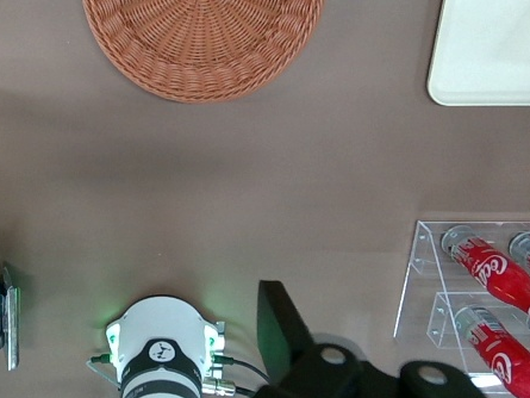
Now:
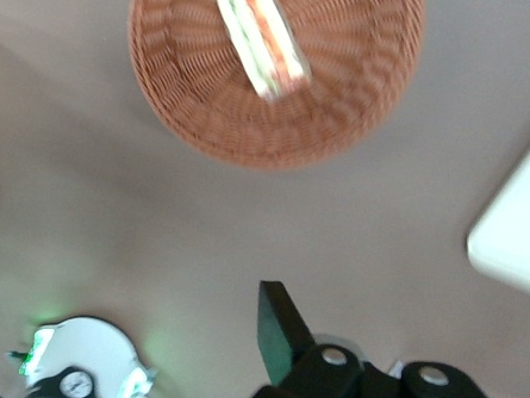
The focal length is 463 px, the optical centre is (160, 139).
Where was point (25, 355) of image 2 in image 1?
[104, 356]
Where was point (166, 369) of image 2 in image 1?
[231, 318]
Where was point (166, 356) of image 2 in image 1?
[226, 304]
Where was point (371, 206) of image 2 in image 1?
[342, 95]
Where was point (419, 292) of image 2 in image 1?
[410, 151]
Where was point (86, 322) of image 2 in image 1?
[145, 303]
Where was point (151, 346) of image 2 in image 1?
[211, 301]
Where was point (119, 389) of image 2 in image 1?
[199, 343]
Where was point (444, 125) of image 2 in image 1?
[371, 4]
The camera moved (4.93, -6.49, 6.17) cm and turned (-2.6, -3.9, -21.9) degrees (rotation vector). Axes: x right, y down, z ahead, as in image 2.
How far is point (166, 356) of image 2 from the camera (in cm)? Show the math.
Same point in image 1: (226, 304)
Lens distortion: small
With the camera's turn undone = (226, 304) rotated by (2.6, 3.9, 21.9) degrees = (194, 301)
Disparity in y = 301 - 356 = -55 px
Pixels from centre = 301 - 139 = 162 px
Depth = (focal length * move down - pixels from centre * move ahead) / disparity = (463 * (-6.49) - 162 * 6.17) / (-55) = (-3004.87 - 999.54) / (-55) = -4004.41 / (-55) = 72.8 cm
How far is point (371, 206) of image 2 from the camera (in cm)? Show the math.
Same point in image 1: (342, 95)
Lens distortion: small
With the camera's turn undone = (342, 95) rotated by (2.6, 3.9, 21.9) degrees = (387, 152)
Disparity in y = 152 - 206 = -54 px
Pixels from centre = 152 - 139 = 13 px
Depth = (focal length * move down - pixels from centre * move ahead) / disparity = (463 * (-6.49) - 13 * 6.17) / (-54) = (-3004.87 - 80.21) / (-54) = -3085.08 / (-54) = 57.1 cm
